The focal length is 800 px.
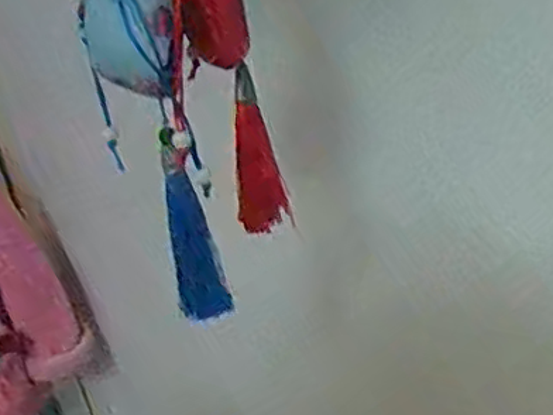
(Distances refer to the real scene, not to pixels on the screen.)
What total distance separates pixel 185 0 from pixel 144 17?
0.017 meters

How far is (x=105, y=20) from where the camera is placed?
331 millimetres

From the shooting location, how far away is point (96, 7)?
331 millimetres

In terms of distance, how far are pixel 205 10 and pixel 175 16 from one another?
0.040 ft

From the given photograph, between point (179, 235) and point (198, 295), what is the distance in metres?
0.040

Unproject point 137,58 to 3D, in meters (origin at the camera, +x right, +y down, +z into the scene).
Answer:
(-0.056, -0.059, 0.334)

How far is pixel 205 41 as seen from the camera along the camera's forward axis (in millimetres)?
334

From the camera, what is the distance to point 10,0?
41.3 cm

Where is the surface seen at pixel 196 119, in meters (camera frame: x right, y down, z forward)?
(-0.060, -0.066, 0.620)

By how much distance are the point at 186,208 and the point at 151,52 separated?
0.274 ft

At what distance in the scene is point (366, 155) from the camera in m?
0.565

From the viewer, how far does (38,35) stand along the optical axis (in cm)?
46.1

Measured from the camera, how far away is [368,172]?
0.568m

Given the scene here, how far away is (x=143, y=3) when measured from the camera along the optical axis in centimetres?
31.5

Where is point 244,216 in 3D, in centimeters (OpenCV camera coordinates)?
(-1.6, 0.5, 41.3)

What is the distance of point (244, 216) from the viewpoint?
0.413 meters
